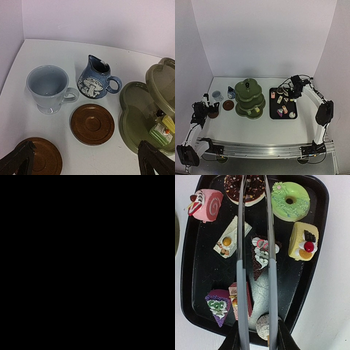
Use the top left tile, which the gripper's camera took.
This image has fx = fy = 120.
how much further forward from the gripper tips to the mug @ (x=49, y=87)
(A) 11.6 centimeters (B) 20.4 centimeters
B
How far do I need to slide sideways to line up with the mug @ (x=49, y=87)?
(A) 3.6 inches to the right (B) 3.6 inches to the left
B
